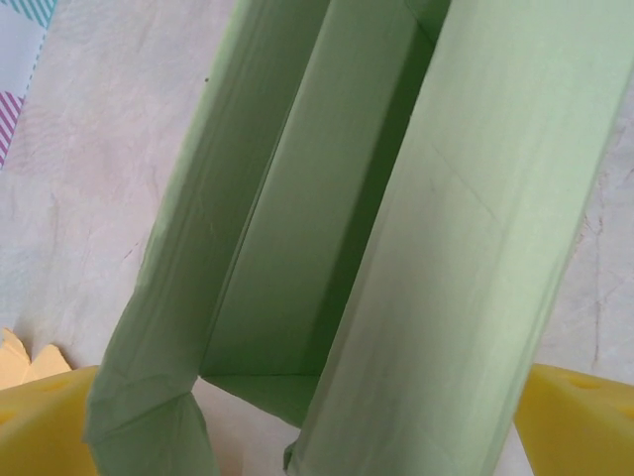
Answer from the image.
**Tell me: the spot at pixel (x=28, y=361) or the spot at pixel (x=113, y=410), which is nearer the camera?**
The spot at pixel (x=113, y=410) sits closer.

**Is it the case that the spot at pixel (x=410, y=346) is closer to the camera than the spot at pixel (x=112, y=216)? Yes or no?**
yes

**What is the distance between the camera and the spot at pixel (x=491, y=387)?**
I'd estimate 67 mm.

